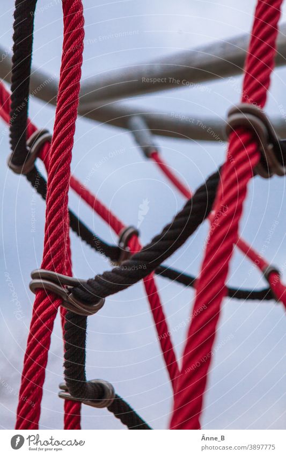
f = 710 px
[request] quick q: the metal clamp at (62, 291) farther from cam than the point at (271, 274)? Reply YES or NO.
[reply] NO.
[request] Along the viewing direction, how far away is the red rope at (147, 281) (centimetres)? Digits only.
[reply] 83.1
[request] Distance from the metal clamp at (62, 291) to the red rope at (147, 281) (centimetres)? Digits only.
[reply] 25.5
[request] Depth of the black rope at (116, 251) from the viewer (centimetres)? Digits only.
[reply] 90.8
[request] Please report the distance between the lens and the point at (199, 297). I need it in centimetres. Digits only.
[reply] 50.6
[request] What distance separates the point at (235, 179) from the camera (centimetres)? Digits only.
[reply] 51.8
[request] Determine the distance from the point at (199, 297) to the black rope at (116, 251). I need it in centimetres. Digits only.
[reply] 40.9
